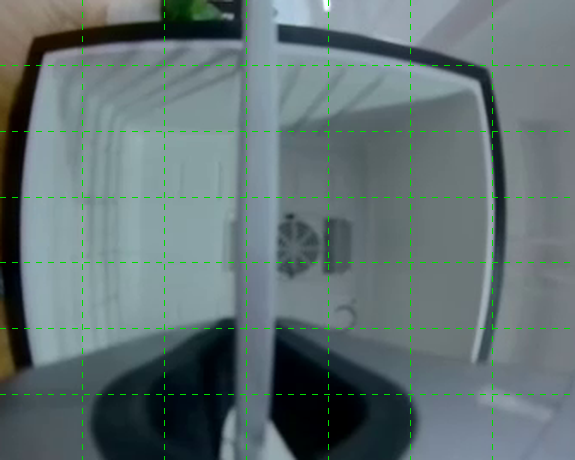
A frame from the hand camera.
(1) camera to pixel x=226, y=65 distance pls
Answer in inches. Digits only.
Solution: 7.1
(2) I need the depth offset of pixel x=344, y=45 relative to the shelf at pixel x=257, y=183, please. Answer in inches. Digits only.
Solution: 3.8
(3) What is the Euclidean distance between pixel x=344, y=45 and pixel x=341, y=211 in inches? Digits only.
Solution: 10.0
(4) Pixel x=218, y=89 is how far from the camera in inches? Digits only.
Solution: 8.6
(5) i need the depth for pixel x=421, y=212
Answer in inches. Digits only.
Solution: 11.8
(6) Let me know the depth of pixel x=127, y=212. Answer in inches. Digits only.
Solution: 12.4
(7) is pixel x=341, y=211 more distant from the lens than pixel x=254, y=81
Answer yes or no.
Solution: yes
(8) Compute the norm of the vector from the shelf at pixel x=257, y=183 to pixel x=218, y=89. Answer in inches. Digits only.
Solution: 7.6
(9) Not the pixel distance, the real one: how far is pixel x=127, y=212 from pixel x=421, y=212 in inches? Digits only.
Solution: 15.1
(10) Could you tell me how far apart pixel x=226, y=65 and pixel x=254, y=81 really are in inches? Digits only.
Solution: 5.5
